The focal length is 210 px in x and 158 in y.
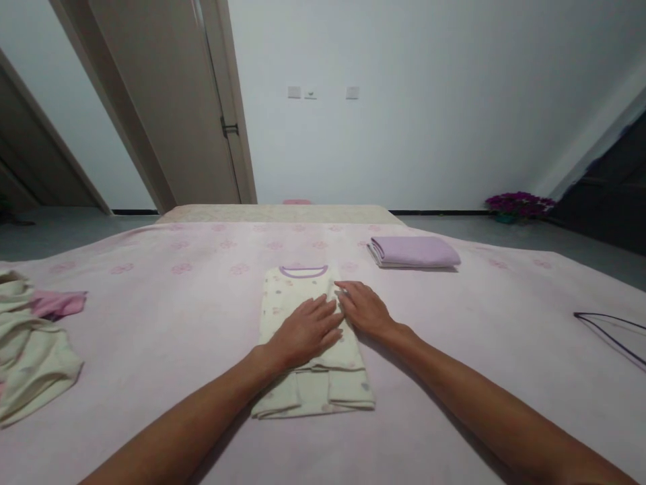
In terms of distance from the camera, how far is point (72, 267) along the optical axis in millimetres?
529

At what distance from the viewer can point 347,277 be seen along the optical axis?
1.741ft

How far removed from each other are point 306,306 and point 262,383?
158mm

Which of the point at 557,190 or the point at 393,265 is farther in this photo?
the point at 557,190

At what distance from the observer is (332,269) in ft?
1.843

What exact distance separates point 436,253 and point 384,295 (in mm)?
235

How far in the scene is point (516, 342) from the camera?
0.401m

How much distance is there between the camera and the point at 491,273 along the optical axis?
1.988ft

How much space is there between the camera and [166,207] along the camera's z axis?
1.876m

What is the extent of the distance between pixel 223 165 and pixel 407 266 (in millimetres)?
1959

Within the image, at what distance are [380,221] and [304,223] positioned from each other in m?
0.321

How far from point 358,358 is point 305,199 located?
155.8 cm

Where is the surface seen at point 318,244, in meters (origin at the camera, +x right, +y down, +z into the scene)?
(-0.017, 0.010, 0.690)

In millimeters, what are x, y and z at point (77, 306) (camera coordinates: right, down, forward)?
(-517, 179, 422)

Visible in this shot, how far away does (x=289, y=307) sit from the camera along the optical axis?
16.80 inches

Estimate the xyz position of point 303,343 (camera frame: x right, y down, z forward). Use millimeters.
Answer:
(-31, 202, 320)

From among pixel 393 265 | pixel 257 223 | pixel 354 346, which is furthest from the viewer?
pixel 257 223

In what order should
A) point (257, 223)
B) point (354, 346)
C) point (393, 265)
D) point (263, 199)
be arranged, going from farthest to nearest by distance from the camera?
1. point (263, 199)
2. point (257, 223)
3. point (393, 265)
4. point (354, 346)

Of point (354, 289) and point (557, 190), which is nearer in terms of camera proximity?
point (354, 289)

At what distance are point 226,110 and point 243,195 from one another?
833mm

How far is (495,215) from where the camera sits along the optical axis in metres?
2.250

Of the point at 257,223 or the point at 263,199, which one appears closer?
the point at 257,223

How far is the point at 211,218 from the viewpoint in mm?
845
